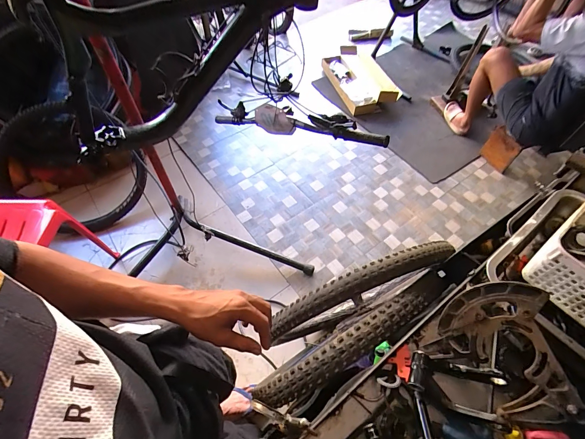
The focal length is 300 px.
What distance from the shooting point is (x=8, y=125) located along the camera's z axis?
57.43 inches

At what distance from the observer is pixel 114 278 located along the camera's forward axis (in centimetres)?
41.0

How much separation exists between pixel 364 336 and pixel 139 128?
2.523ft

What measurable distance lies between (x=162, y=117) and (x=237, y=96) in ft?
4.838

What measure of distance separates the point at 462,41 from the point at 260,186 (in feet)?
6.252

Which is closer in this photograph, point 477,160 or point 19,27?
point 19,27

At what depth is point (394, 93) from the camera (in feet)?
6.419

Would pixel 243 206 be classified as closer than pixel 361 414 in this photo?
No

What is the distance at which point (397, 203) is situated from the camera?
167.6cm

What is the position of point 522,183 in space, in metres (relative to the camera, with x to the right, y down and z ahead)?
(1.336, -0.209, 1.743)

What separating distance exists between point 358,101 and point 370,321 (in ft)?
5.573

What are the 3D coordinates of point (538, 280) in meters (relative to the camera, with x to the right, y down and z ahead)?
(0.347, 0.086, 0.423)

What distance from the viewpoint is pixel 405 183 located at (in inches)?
67.90

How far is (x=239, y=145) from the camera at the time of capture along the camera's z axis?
1954mm

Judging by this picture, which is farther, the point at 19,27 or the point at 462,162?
the point at 462,162

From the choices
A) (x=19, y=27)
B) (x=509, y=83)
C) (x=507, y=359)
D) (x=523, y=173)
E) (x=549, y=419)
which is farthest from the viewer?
(x=523, y=173)

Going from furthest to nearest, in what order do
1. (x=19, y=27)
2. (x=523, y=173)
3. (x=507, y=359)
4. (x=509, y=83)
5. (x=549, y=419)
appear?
(x=523, y=173) → (x=509, y=83) → (x=19, y=27) → (x=507, y=359) → (x=549, y=419)

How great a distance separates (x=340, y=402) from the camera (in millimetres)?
424

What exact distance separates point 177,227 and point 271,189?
55.8cm

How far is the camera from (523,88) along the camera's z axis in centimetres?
149.4

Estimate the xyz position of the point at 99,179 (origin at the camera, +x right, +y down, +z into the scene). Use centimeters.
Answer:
(-108.9, -22.7, 169.6)

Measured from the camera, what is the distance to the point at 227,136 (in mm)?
1955

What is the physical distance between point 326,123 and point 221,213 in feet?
3.084
